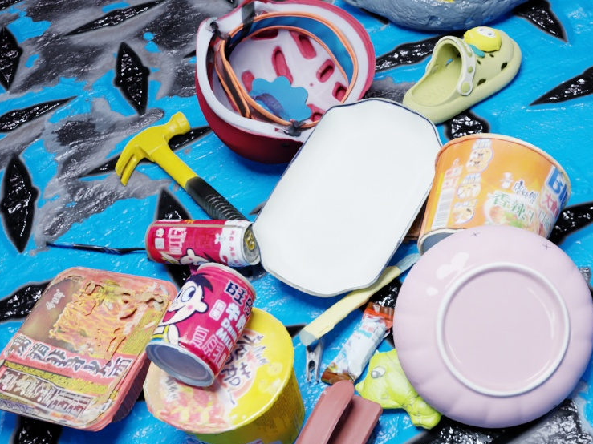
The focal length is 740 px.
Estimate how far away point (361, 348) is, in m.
0.757
